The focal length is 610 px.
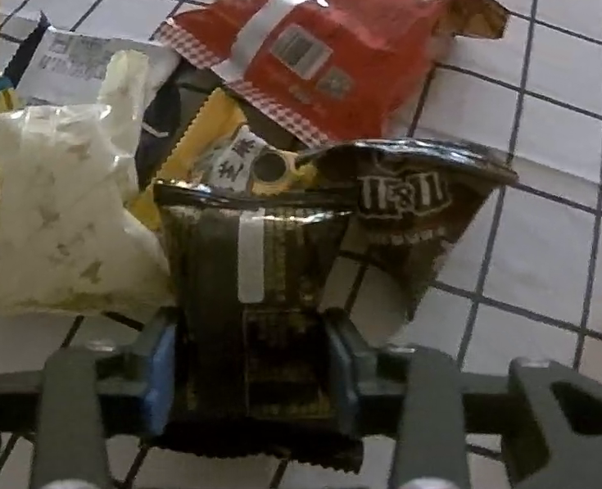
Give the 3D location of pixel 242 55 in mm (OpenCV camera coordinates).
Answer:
(-21, -69, 217)

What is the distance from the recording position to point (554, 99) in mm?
234

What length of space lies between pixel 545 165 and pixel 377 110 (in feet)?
0.232

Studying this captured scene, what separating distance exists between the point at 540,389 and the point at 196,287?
0.073 m

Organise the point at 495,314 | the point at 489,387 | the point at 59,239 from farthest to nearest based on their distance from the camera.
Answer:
the point at 495,314 → the point at 59,239 → the point at 489,387

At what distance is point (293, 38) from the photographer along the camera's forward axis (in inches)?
8.29

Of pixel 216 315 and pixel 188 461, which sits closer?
pixel 216 315

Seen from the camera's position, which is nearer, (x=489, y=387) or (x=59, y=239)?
(x=489, y=387)

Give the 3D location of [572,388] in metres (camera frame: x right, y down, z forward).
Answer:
(0.040, 0.022, 0.082)

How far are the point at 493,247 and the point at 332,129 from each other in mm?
68

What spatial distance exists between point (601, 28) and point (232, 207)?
8.84 inches

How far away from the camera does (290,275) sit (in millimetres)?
127

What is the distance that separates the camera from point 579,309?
0.631 feet

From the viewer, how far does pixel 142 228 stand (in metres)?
0.171

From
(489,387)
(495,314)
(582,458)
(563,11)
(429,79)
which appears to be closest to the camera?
(582,458)

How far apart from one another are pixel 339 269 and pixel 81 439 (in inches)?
5.40

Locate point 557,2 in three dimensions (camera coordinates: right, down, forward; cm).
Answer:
(12.8, -11.4, 26.3)

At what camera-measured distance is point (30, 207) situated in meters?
0.159

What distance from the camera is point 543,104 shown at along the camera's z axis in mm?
233

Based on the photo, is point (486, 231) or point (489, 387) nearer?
point (489, 387)

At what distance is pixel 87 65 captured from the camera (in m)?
0.217

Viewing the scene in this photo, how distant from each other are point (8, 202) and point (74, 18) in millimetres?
136

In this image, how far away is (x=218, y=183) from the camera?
0.186 m
